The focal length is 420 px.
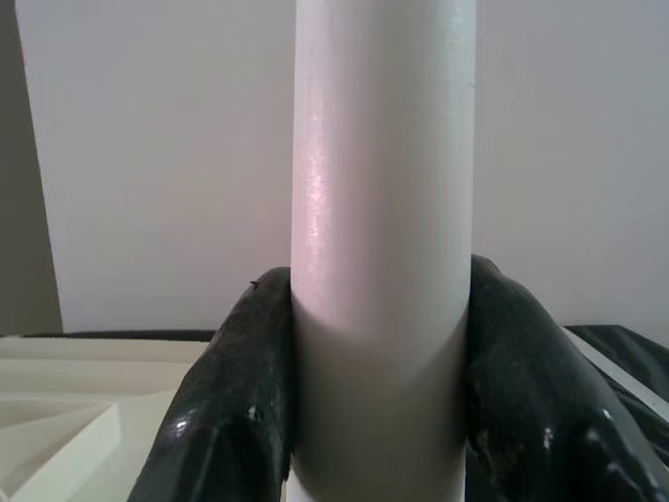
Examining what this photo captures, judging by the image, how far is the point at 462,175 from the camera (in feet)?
0.228

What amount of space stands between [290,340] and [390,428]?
21 mm

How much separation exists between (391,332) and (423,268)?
0.011 m

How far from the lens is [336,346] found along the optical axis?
6.9 cm

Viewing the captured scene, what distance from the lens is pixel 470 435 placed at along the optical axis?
0.066 metres

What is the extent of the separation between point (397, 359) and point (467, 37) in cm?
5.3

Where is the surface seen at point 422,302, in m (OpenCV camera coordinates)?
(0.014, 0.009, 0.066)

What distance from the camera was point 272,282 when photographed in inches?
2.99

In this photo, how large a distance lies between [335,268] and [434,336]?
0.063 feet

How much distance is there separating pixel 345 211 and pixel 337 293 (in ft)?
0.043

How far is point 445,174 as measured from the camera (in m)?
0.067

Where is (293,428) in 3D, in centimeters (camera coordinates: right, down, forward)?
(-0.7, 3.1, 7.2)

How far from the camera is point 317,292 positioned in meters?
0.070

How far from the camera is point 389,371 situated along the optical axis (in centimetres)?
6.6

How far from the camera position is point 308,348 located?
0.072 metres

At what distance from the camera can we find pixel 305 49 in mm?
71

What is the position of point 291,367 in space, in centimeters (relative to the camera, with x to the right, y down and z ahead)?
(-0.7, 2.1, 7.1)
